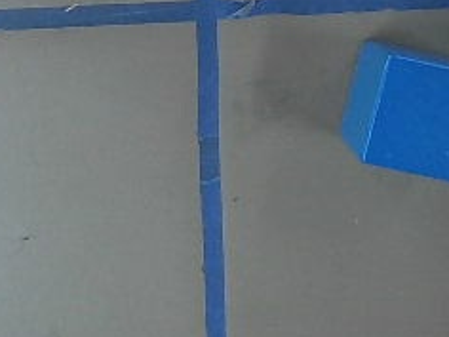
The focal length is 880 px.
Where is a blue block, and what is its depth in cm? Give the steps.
Position in the image: (415, 117)
Edges: (402, 170), (432, 56)
Apparent size = sqrt((432 - 402)^2 + (170 - 56)^2) = 118 px
Real size: about 5.1 cm
Depth = focal length * real size / apparent size = 880 * 5.1 / 118 = 38.0 cm
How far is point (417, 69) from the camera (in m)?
0.374
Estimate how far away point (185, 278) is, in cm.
44.4
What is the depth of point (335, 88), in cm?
42.5
